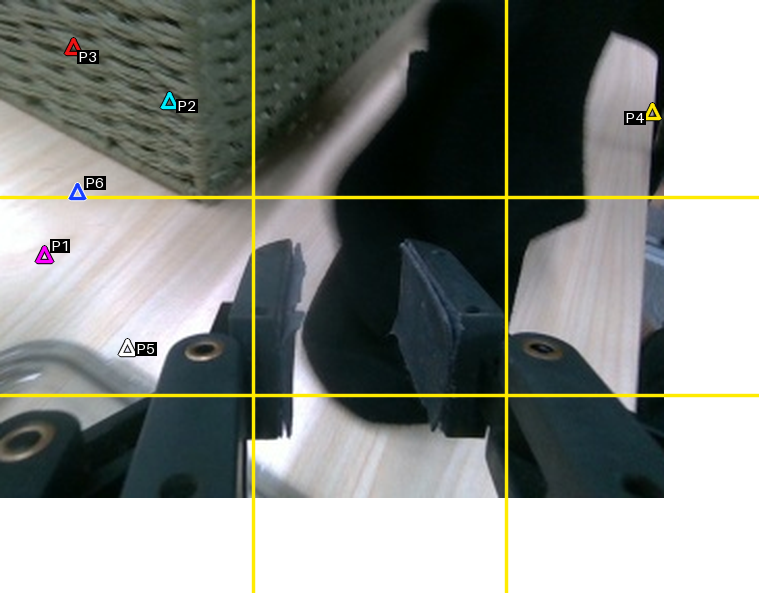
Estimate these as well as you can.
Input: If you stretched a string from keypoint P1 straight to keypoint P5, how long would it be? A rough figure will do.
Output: About 2 inches, straight-line.
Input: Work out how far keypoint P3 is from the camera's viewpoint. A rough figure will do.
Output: Looks like 7 inches.
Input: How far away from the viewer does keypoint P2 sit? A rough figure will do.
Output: I'd estimate 7 inches.
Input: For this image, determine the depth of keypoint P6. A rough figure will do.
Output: Approximately 8 inches.
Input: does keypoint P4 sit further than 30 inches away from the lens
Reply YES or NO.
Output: NO
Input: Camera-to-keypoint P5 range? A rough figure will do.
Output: The depth is 6 inches.
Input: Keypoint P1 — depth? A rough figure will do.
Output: Keypoint P1 sits about 7 inches away.
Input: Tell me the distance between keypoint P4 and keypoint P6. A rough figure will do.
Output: That's roughly 15 inches.
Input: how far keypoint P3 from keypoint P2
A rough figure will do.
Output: Around 2 inches, point to point.
